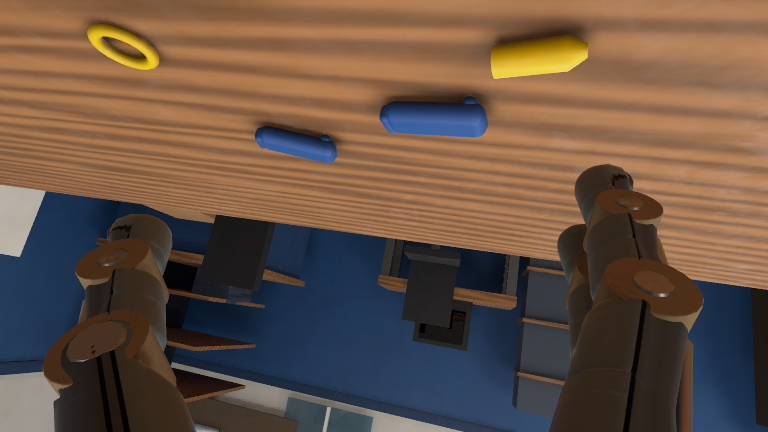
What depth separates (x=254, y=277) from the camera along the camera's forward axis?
8.048ft

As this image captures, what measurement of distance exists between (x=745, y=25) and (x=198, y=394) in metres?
3.80

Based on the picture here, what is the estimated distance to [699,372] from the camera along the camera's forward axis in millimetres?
3639

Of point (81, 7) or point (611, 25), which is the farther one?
point (81, 7)

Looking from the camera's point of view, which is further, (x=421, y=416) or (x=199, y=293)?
(x=421, y=416)

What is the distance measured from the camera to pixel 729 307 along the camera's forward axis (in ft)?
12.24

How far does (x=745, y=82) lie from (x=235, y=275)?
98.48 inches

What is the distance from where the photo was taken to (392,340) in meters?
4.22

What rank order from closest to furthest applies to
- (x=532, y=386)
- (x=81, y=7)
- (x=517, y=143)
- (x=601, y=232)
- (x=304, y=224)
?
(x=601, y=232) < (x=81, y=7) < (x=517, y=143) < (x=304, y=224) < (x=532, y=386)

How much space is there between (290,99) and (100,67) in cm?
23.3

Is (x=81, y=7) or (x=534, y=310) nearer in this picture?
(x=81, y=7)

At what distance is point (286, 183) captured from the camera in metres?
0.83

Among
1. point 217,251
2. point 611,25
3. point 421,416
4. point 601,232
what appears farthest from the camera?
point 421,416

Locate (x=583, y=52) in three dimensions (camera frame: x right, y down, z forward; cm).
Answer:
(14.5, -11.9, 29.9)

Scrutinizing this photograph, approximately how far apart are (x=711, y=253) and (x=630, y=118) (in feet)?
1.84

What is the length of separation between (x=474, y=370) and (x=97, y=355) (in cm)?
429.5

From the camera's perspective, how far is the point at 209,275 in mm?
2514

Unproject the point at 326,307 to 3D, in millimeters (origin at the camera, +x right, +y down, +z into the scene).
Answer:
(-622, 989, 4449)

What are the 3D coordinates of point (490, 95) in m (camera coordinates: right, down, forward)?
(0.105, -0.118, 0.404)

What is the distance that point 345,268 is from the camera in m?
4.53

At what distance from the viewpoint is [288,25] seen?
1.169 ft

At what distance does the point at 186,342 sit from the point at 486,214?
321.8cm

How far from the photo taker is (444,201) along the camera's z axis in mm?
762
